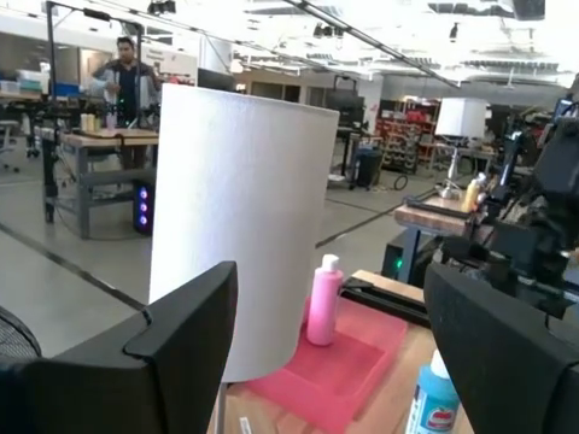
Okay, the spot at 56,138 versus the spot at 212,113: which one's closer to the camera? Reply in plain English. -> The spot at 212,113 is closer.
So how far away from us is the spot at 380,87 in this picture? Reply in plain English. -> Approximately 5.64 m.
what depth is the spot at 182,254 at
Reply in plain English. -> That's 0.32 m.
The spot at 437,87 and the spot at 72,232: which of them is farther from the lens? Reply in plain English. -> The spot at 437,87, by depth.
